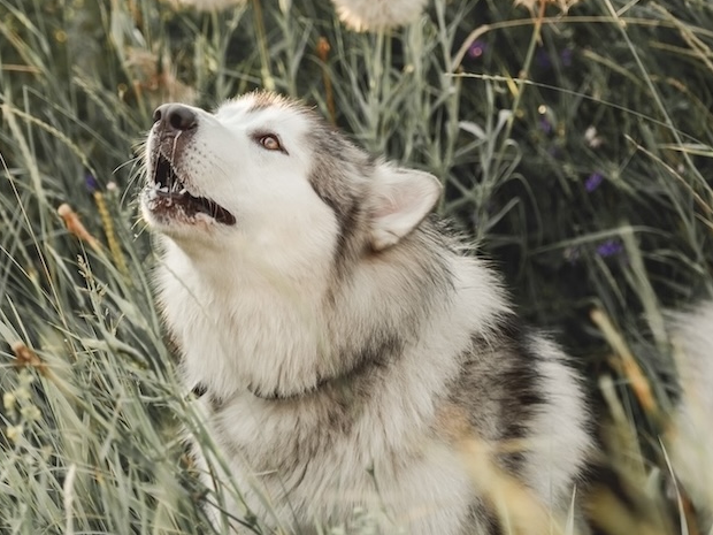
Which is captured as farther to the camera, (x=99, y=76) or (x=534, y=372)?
(x=99, y=76)

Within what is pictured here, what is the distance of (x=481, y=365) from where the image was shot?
2710mm

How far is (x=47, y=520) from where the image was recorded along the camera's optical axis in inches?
78.1

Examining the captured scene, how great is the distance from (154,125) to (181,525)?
39.4 inches

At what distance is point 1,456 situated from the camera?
2039mm

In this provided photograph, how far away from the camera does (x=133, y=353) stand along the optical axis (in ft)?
5.34

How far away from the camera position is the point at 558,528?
2301mm

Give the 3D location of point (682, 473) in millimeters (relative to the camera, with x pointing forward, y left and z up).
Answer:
(2423, -712, -450)

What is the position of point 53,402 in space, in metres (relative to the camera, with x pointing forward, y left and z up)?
(1.99, 0.55, -0.24)

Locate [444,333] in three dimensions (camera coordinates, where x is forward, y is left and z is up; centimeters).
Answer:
(271, -22, -16)

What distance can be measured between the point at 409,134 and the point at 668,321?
101 centimetres

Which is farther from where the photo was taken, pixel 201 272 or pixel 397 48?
pixel 397 48

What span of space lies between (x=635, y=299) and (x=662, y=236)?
25cm

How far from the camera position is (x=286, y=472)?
2576 mm

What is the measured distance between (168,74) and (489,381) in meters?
1.52

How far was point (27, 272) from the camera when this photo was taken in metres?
2.53

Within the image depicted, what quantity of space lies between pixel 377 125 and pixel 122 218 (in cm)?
127

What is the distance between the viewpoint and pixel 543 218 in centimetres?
407

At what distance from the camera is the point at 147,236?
3520mm

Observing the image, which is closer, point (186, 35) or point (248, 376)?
point (248, 376)

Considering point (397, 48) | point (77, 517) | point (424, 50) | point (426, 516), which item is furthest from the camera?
point (397, 48)

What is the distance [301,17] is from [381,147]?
628 millimetres

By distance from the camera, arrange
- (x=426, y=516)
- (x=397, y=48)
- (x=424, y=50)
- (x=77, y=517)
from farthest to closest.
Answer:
(x=397, y=48)
(x=424, y=50)
(x=426, y=516)
(x=77, y=517)
